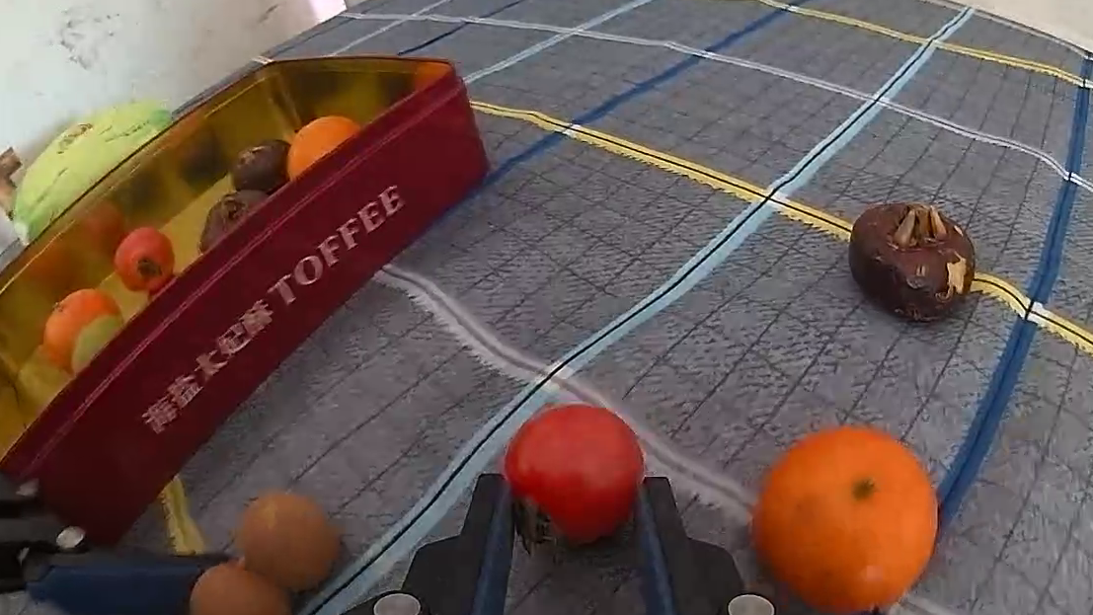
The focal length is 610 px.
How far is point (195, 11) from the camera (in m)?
0.828
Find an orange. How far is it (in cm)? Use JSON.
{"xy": [844, 516], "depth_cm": 10.1}
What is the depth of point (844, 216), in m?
0.198
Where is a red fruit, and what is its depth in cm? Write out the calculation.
Location: (575, 471)
Edges: (539, 511), (623, 420)
Size in pixels = √((623 - 539)² + (511 - 420)²) = 124 px
True size ≈ 2.7 cm
Depth = focal length × true size / size in pixels = 610 × 2.7 / 124 = 13.3 cm
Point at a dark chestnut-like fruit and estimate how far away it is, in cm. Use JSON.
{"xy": [911, 263], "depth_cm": 15.2}
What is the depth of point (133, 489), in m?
0.155
